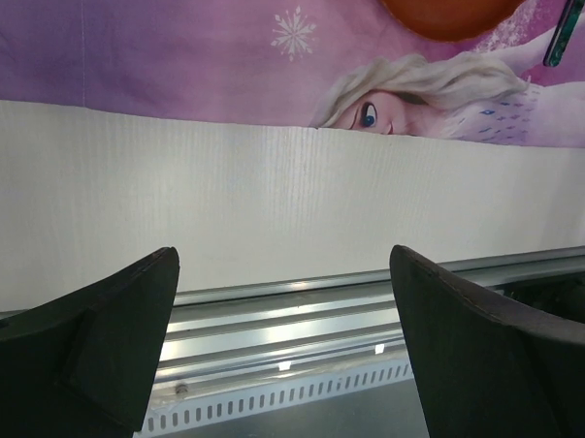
Question: Check the distance from my fingertips to the orange plate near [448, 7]. [mm]
Answer: 258

